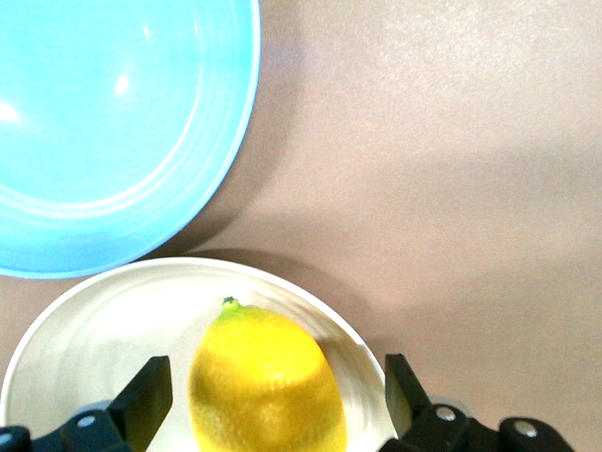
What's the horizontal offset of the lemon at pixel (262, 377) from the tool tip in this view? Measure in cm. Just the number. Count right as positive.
-0.5
